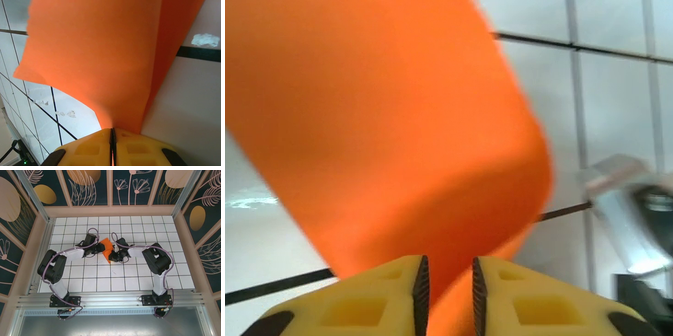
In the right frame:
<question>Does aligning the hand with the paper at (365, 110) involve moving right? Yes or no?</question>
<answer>No.</answer>
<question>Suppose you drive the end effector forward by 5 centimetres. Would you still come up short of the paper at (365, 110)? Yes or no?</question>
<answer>Yes.</answer>
